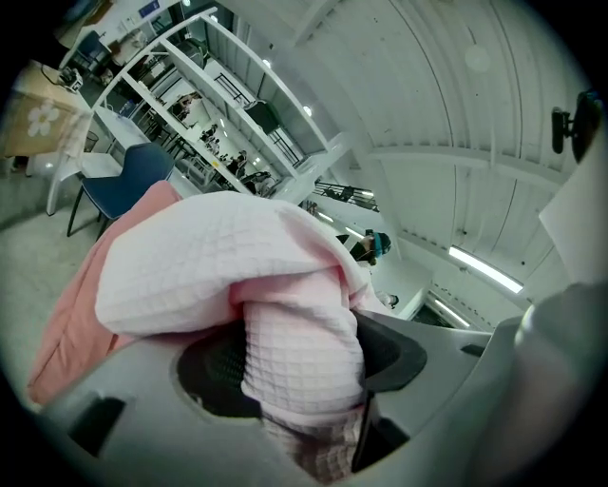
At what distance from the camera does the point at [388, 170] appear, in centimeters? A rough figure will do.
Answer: 198 centimeters
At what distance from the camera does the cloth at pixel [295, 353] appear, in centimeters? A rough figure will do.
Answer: 5 centimeters
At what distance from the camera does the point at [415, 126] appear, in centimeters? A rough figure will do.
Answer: 108 centimeters
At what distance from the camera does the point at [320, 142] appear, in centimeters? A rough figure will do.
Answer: 116 centimeters
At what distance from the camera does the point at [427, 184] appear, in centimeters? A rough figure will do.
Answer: 152 centimeters
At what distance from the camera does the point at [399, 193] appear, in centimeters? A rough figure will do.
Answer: 216 centimeters
